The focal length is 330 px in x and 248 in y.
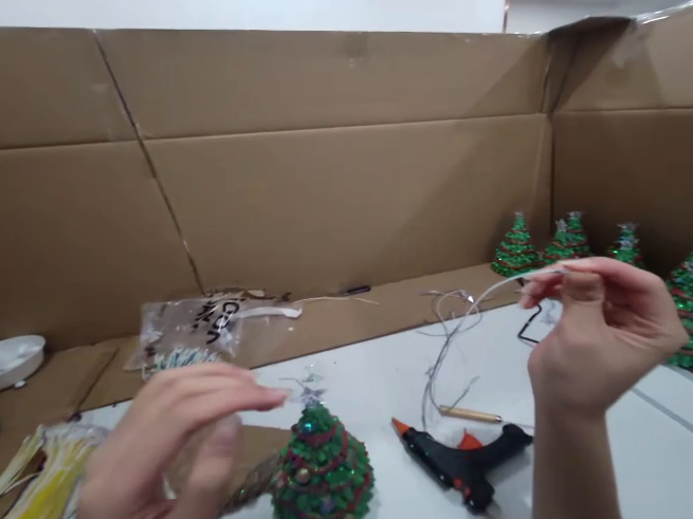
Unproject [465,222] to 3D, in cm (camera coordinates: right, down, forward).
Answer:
(26.7, -10.9, 72.2)

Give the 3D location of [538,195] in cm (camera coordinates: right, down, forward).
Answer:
(44.4, -19.4, 71.6)

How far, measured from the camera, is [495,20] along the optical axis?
4.785ft

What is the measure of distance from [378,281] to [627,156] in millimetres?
571

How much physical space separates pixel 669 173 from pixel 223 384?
2.424 ft

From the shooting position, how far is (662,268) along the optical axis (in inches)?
23.89

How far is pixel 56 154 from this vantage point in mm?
474

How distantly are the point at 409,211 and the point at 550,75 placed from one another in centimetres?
43.9

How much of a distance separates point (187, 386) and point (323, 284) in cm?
55.9

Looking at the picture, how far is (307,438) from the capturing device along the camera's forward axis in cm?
31.6

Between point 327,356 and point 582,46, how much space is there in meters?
0.860

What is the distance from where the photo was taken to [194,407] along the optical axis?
0.537ft

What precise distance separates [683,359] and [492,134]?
1.852 ft

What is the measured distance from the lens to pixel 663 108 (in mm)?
438

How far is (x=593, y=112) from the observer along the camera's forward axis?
0.520 metres

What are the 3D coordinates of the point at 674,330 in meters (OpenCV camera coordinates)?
(0.164, 0.047, 0.164)

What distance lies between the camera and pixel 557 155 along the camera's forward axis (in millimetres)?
640

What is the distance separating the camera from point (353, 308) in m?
0.697
